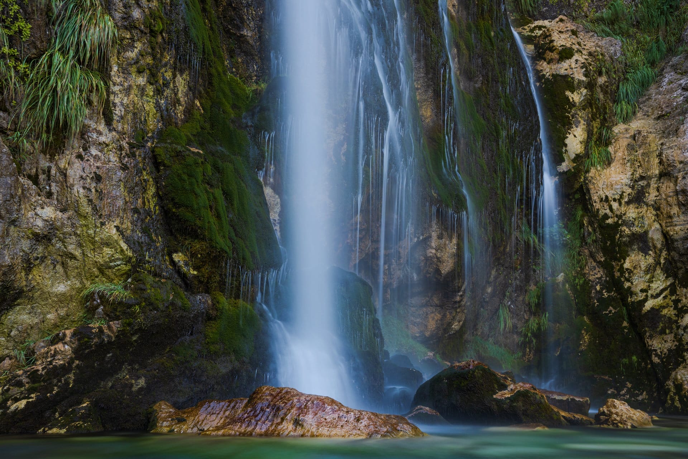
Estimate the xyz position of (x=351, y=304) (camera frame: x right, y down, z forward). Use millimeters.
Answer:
(155, 1580, 10219)

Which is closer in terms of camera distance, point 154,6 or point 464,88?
point 154,6

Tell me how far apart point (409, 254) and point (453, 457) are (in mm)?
8029

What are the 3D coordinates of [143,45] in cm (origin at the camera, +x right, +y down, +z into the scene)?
(-318, -292, 768)

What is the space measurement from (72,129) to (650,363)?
523 inches

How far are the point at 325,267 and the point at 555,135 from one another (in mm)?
8665

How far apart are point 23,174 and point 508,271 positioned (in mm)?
12699

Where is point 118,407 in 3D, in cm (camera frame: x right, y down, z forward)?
(-272, 214, 582)

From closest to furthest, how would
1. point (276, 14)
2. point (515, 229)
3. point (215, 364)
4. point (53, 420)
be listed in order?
point (53, 420) → point (215, 364) → point (276, 14) → point (515, 229)

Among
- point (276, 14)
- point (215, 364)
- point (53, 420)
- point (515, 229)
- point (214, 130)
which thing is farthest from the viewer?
point (515, 229)

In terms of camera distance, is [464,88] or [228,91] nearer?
[228,91]

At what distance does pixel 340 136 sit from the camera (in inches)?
481

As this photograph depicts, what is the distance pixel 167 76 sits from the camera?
27.0 feet

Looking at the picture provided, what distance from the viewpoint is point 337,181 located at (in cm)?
1211

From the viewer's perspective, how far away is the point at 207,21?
10266 millimetres

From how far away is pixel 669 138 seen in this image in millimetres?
12672

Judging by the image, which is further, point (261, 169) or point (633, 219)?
point (633, 219)

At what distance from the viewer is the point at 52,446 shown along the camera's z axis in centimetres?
471

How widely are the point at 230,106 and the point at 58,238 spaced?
197 inches

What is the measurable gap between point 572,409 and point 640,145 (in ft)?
26.8

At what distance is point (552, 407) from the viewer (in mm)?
7824

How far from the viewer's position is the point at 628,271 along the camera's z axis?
12586 mm

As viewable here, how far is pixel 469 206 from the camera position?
44.2 ft
